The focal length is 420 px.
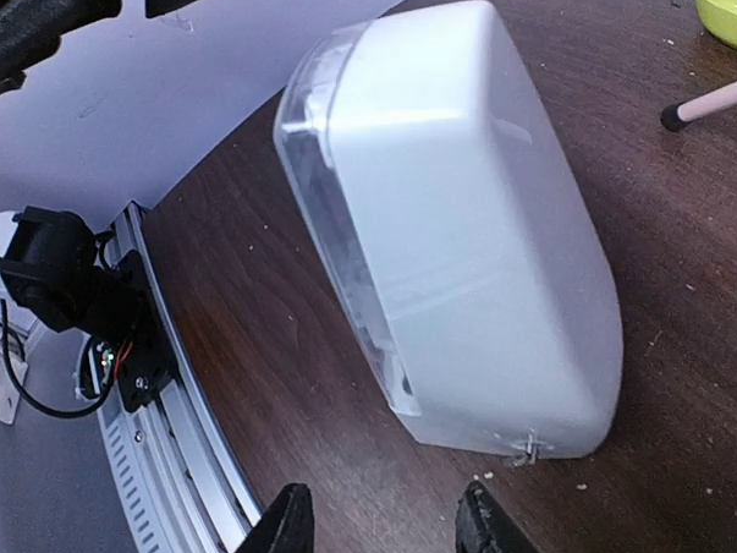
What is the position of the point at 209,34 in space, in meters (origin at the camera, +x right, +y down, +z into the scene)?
(-0.201, -0.304, 0.437)

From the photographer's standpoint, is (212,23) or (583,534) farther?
(212,23)

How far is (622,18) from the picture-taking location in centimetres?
32.3

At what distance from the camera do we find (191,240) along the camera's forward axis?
404 mm

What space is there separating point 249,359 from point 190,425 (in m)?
0.075

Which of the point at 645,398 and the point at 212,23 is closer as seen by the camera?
the point at 645,398

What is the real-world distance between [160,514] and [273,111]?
43.7cm

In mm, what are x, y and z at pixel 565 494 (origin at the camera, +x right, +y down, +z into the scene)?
(101, 112, 176)

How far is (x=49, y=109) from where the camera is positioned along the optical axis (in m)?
0.379

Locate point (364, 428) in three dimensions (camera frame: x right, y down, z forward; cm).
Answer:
(-0.2, 9.2, 23.9)

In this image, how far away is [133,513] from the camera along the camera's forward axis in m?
0.267

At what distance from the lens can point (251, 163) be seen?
1.397 ft

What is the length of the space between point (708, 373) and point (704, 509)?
2.92 inches

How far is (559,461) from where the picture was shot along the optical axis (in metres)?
0.186

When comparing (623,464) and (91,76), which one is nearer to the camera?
(623,464)

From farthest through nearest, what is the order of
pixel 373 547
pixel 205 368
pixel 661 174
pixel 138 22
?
pixel 138 22 → pixel 205 368 → pixel 661 174 → pixel 373 547

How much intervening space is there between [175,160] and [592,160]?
1.626 feet

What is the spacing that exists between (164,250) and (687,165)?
1.612ft

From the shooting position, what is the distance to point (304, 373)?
27.4 centimetres

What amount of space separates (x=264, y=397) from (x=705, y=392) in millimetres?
279

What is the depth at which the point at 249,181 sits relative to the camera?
41.0cm

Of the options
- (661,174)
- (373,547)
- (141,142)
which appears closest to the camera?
(373,547)

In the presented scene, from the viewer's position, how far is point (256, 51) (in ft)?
1.567
